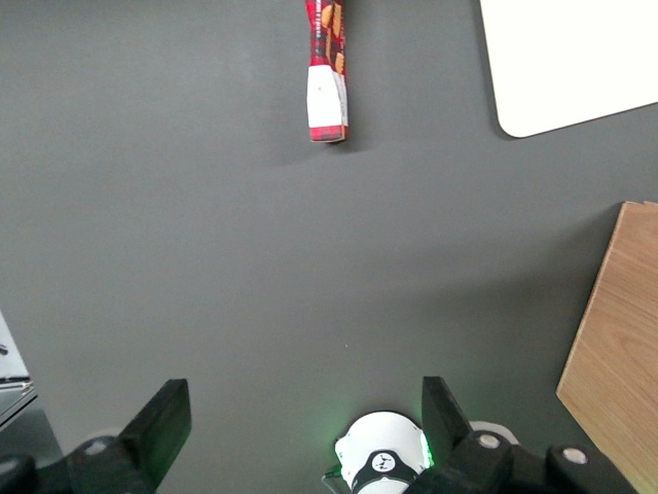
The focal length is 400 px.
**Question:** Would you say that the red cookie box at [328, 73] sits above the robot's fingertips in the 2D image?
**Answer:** Yes.

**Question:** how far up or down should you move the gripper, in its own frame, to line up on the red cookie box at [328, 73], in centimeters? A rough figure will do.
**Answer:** Up 22 cm.

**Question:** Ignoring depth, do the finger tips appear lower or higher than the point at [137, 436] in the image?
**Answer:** Higher.

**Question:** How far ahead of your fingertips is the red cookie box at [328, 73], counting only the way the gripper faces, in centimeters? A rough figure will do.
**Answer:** 38 cm.

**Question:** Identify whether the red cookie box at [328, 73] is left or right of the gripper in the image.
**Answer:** Right.

